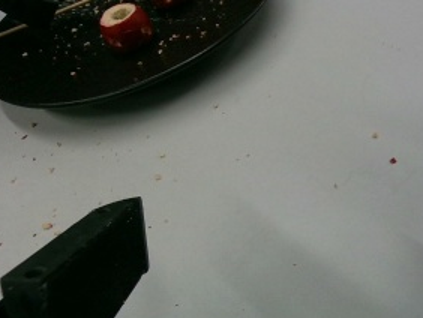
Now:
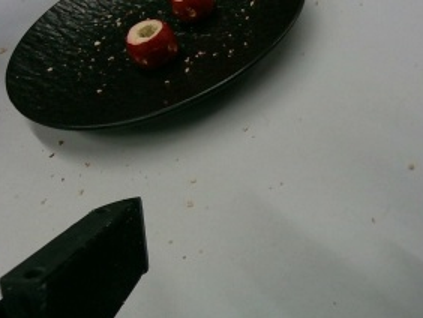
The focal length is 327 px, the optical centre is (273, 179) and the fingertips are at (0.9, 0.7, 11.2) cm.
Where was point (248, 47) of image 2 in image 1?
[219, 27]
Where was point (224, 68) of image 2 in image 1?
[195, 47]
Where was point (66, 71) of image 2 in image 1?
[42, 56]
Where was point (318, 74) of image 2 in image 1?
[288, 53]
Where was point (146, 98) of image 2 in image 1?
[118, 77]
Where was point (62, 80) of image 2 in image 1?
[36, 65]
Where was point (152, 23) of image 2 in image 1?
[126, 7]
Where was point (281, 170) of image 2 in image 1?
[249, 143]
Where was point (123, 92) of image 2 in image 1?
[97, 73]
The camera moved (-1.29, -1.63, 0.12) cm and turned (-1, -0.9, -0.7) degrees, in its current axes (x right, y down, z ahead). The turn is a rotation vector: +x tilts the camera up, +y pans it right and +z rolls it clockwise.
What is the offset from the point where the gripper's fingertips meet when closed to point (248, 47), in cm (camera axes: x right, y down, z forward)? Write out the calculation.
In image 1: (219, 27)
Lens distortion: small
Without the rotation = (219, 27) rotated by (1, 0.9, 0.7) degrees = (226, 20)
Shift in y = 20 - 47 = -27 px
Pixels from centre = 20 - 179 = -159 px
Depth = (focal length × move down - pixels from centre × move ahead) / shift = (327 × (-1.63) - (-159) × 0.12) / (-27) = (-533.01 - (-19.08)) / (-27) = -513.93 / (-27) = 19.0 cm
Right of the camera = (x - centre x) × depth / focal length = (248 - 273) × 19.0 / 327 = -1.5 cm
Down from the camera = (y - centre y) × depth / focal length = (47 - 179) × 19.0 / 327 = -7.7 cm
Offset = (right, down, depth) - fingertips = (-1.5, -7.7, 19.0) - (0.9, 0.7, 11.2) = (-2.4, -8.4, 7.8) cm
Between the fingers? no
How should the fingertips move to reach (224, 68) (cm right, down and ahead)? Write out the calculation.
In image 1: (195, 47)
Lens distortion: small
Without the rotation = (195, 47) rotated by (1, 0.9, 0.7) degrees = (202, 40)
Shift in y = 40 - 68 = -28 px
Pixels from centre = 40 - 179 = -139 px
Depth = (focal length × move down - pixels from centre × move ahead) / shift = (327 × (-1.63) - (-139) × 0.12) / (-28) = (-533.01 - (-16.68)) / (-28) = -516.33 / (-28) = 18.4 cm
Right of the camera = (x - centre x) × depth / focal length = (224 - 273) × 18.4 / 327 = -2.8 cm
Down from the camera = (y - centre y) × depth / focal length = (68 - 179) × 18.4 / 327 = -6.2 cm
Offset = (right, down, depth) - fingertips = (-2.8, -6.2, 18.4) - (0.9, 0.7, 11.2) = (-3.7, -6.9, 7.2) cm
Between the fingers? no
